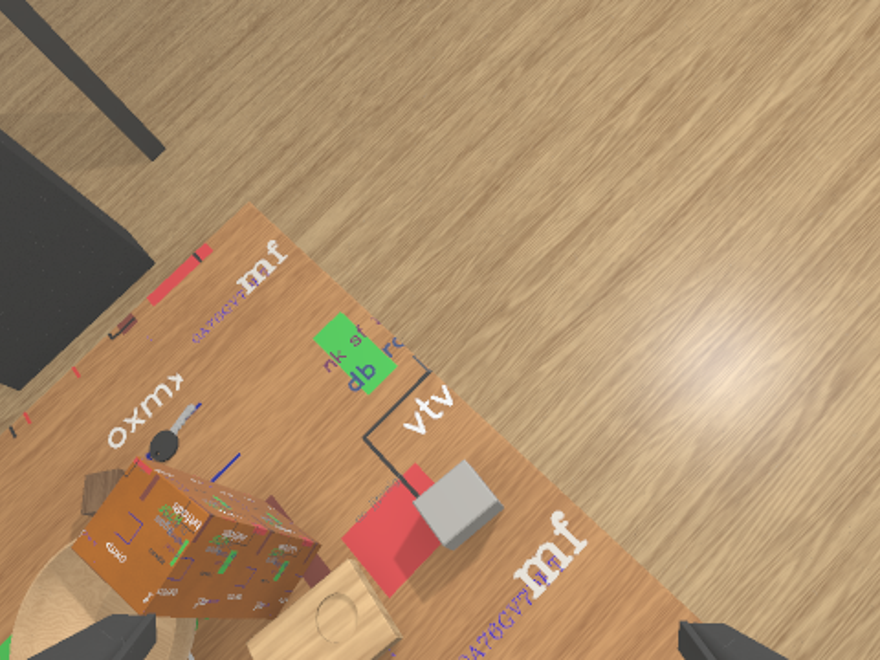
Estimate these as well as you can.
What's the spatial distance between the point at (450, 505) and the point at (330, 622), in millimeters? 120 millimetres
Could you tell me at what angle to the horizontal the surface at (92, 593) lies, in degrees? 50°
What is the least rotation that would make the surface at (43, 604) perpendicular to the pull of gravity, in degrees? 80°
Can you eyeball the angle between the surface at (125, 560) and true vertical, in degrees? 90°
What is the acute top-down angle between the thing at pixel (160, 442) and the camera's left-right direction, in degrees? 65°
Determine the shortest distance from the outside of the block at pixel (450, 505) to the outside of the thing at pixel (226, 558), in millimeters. 84 millimetres
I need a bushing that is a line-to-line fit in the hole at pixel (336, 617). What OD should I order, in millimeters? 32 millimetres
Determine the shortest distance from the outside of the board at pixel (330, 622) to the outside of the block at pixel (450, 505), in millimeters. 63 millimetres
